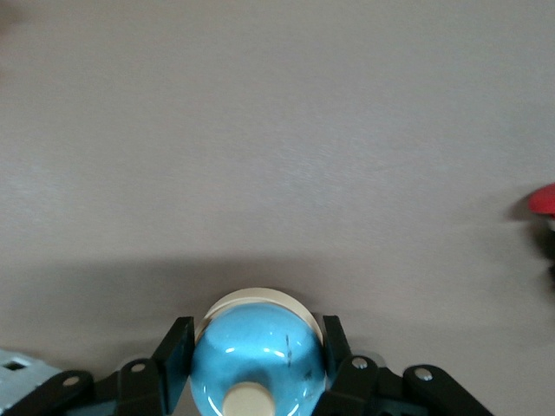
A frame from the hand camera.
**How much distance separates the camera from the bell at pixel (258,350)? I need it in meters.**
It's about 0.131 meters away.

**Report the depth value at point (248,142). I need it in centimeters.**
I'd estimate 17.2 centimeters.

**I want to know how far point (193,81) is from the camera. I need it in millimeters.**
It's roughly 173 millimeters from the lens.

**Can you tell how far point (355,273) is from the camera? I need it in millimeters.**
Estimated at 171 millimeters.

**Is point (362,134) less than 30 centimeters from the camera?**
yes

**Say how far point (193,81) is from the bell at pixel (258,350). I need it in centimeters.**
Just about 13.4 centimeters.

